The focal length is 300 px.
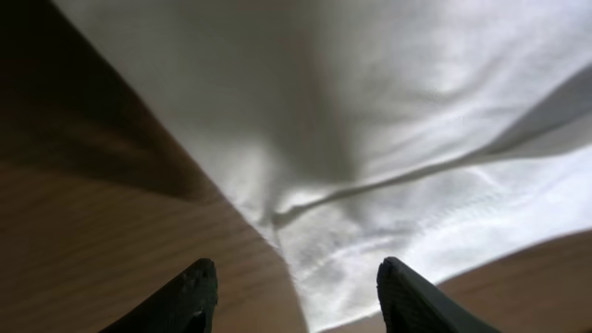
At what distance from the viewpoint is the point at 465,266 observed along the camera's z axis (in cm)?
16.3

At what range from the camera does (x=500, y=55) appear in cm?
10.3

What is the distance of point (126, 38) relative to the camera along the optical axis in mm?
80

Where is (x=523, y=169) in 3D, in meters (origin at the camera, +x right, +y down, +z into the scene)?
(0.100, 0.001, 0.132)

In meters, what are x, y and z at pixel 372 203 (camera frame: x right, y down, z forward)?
(0.031, 0.016, 0.127)

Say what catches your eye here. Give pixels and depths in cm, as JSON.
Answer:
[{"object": "T-shirt", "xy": [388, 120], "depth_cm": 10.8}, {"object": "bare table", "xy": [92, 250], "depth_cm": 11.3}]

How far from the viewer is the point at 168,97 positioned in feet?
0.294

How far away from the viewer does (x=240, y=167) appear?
106 millimetres

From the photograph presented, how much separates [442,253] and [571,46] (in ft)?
0.334

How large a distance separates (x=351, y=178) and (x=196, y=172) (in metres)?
0.058

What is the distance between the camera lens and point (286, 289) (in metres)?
0.145

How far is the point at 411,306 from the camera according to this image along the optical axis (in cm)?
7.0

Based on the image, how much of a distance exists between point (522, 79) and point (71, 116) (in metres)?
0.152

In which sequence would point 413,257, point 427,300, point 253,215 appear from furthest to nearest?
point 413,257
point 253,215
point 427,300

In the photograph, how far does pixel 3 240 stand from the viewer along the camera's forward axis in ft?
0.342

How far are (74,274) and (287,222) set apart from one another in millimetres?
86

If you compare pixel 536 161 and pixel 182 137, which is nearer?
pixel 182 137

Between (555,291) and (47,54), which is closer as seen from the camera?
(47,54)
